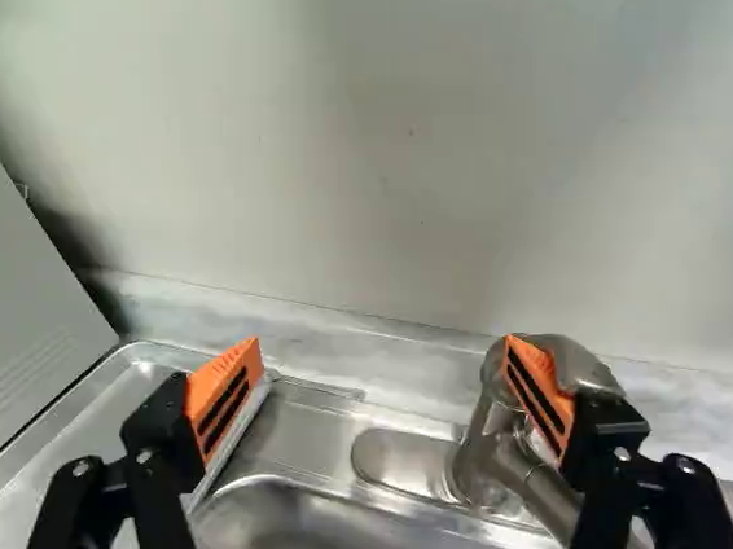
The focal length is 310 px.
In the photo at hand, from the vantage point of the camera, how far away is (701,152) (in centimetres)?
19.0

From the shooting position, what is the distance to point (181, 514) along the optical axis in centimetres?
9.1

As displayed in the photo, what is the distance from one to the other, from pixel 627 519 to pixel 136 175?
44.8 centimetres

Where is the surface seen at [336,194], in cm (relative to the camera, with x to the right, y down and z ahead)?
(-2.8, -7.3, 28.8)

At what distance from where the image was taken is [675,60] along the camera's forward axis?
6.69 inches

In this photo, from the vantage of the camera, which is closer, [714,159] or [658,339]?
[714,159]

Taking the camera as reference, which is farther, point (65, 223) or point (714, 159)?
point (65, 223)

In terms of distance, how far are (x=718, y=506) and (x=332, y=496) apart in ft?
1.000

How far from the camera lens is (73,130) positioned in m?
0.329

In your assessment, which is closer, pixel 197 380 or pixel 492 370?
pixel 197 380

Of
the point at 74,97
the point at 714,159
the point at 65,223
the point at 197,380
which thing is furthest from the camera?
the point at 65,223

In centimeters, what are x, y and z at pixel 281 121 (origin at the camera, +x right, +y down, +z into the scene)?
(-7.1, -12.8, 26.2)

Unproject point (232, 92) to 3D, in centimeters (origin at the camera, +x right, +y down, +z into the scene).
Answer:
(-11.1, -15.0, 26.0)

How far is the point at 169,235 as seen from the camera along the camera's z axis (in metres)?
0.382

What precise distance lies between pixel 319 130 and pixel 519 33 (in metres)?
0.155

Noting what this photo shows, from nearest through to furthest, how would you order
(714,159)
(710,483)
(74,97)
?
(710,483) < (714,159) < (74,97)

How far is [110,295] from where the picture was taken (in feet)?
1.469

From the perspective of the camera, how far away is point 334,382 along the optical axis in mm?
400

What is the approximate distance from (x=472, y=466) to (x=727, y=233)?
0.272 metres

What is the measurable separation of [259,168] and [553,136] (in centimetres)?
24.7

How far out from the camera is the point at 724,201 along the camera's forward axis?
0.201 meters

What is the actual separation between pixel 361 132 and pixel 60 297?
38.7 centimetres

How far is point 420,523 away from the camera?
0.932ft
